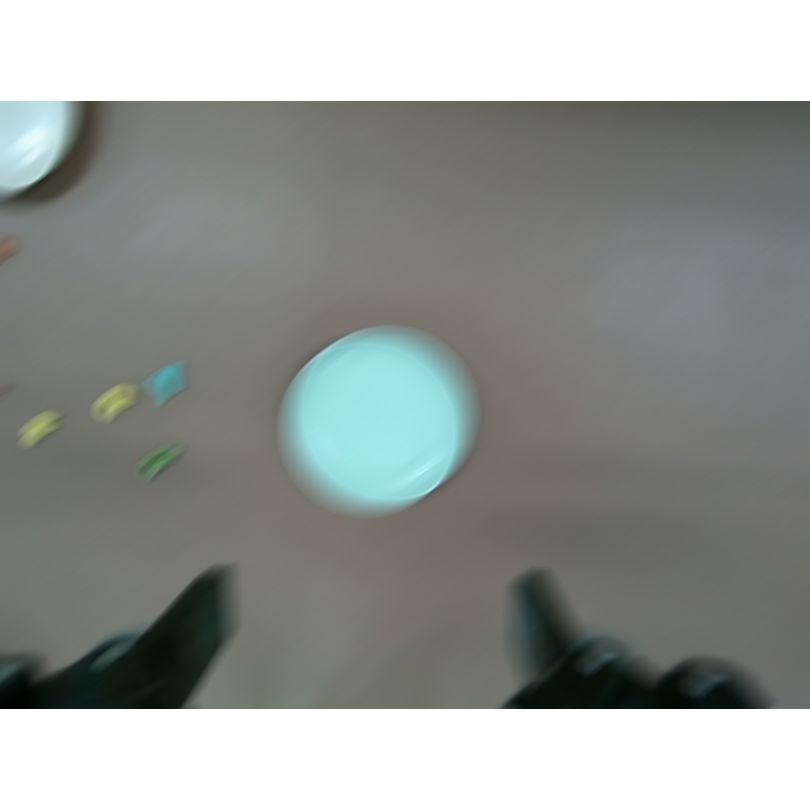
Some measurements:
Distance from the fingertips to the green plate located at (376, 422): forty centimetres.
